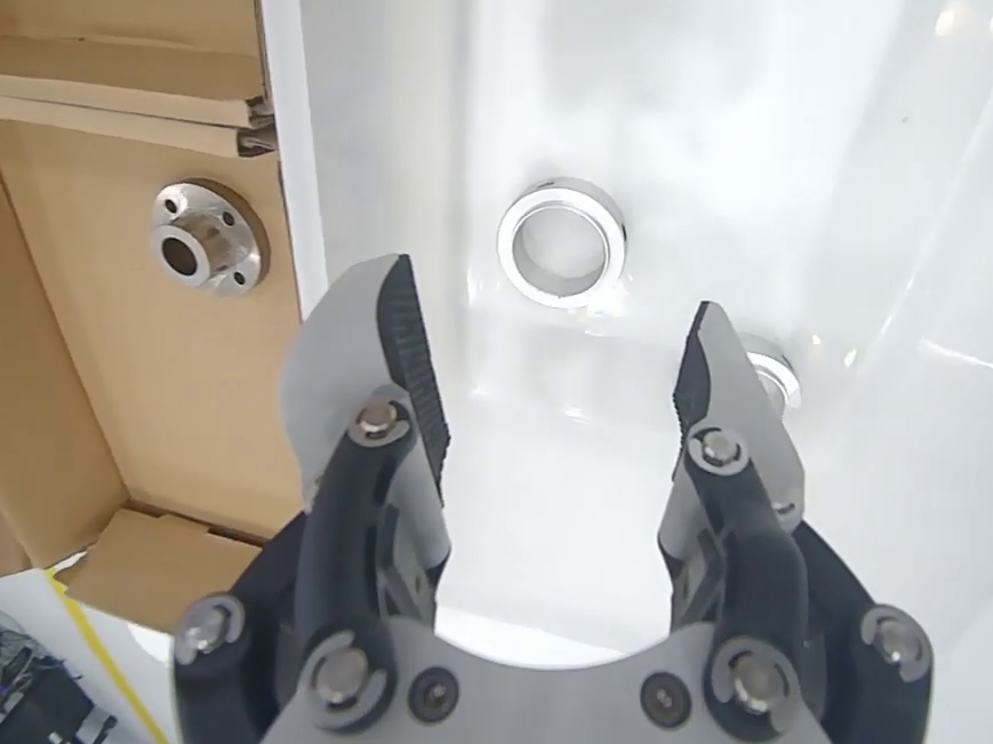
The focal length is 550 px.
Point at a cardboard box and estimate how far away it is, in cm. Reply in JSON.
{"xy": [46, 16], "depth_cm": 21.6}
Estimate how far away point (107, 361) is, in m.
0.311
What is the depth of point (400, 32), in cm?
18.9
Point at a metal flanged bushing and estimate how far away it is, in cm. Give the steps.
Pixel: (208, 242)
Endpoints: (150, 238), (264, 238)
Apparent size = 264 − 150 = 114 px
Actual size ≈ 4.8 cm
Depth = focal length × actual size / apparent size = 550 × 4.8 / 114 = 23.2 cm
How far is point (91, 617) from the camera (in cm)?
211.7
